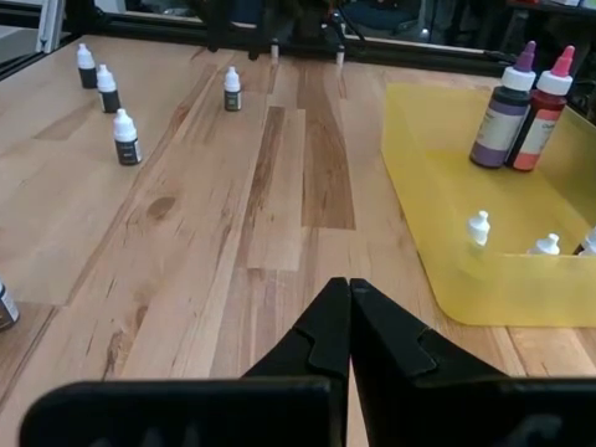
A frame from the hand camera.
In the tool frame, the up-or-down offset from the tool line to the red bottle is 3.6cm up.
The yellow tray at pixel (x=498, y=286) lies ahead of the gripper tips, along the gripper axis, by 10.6cm.
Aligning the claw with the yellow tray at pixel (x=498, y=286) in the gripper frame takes 10.0cm right and 5.8cm down.
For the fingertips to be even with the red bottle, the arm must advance 30.3cm.
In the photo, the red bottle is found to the right of the gripper.
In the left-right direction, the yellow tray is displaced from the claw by 10.0cm right.
